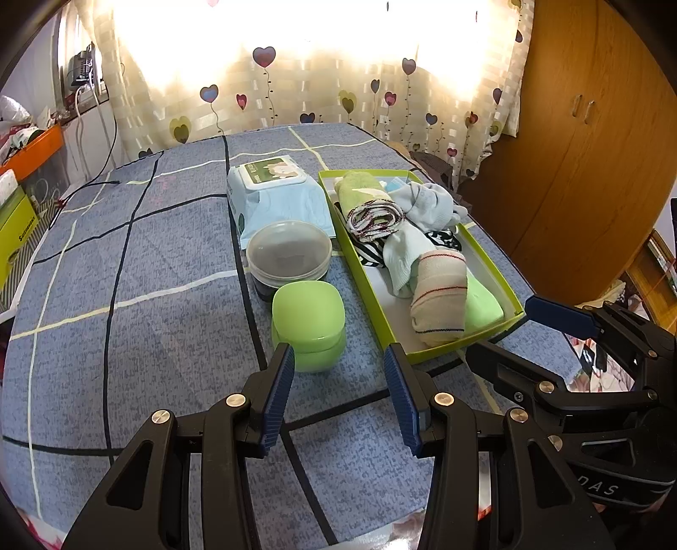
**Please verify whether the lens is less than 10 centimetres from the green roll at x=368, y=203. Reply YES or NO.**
NO.

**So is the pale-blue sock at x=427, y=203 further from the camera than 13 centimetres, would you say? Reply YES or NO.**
YES.

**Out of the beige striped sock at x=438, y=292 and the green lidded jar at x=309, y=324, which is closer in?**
green lidded jar

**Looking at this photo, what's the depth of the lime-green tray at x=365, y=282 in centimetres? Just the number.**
22.9

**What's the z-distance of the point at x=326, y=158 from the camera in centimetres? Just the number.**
44.7

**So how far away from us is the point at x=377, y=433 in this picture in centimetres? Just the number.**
17.0

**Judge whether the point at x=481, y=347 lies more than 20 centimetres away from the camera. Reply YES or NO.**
NO.

